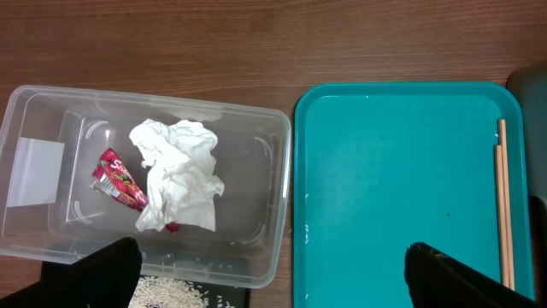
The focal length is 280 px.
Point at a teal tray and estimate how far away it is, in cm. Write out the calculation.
Position in the image: (396, 140)
Endpoints: (294, 196), (525, 193)
Span in the image = √((525 − 294)² + (196 − 193)²) = 231 px
Actual span ≈ 30.2 cm
Distance = focal length × actual span / span in the image = 280 × 30.2 / 231 = 36.6 cm
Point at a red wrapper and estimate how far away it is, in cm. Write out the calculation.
Position in the image: (114, 184)
Endpoints: (99, 161), (130, 207)
Span in the image = √((130 − 99)² + (207 − 161)²) = 55 px
Actual span ≈ 7.2 cm
Distance = focal length × actual span / span in the image = 280 × 7.2 / 55 = 36.7 cm
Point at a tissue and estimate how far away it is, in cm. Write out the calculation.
Position in the image: (175, 145)
Endpoints: (173, 125), (181, 223)
Span in the image = √((181 − 173)² + (223 − 125)²) = 98 px
Actual span ≈ 12.7 cm
Distance = focal length × actual span / span in the image = 280 × 12.7 / 98 = 36.3 cm
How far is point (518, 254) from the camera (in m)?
0.359
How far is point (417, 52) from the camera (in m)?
0.399
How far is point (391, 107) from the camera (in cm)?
39.0
